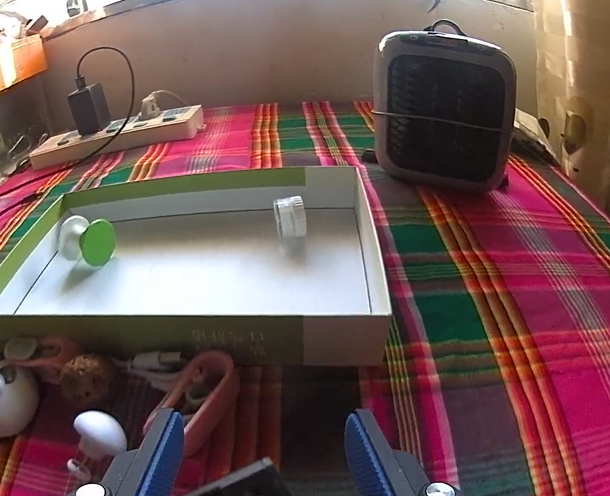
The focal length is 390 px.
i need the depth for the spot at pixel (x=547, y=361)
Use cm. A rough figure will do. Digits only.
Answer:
17
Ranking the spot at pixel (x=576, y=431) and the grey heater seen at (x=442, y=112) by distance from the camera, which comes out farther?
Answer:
grey heater seen at (x=442, y=112)
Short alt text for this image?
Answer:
Open box and small items on a colourful plaid cloth
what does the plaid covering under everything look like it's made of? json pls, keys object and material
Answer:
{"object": "plaid covering", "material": "woven fabric"}
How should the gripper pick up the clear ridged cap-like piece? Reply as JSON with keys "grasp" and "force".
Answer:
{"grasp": "close the fingers across its ridged sides, keeping clear of the box wall", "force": "light"}
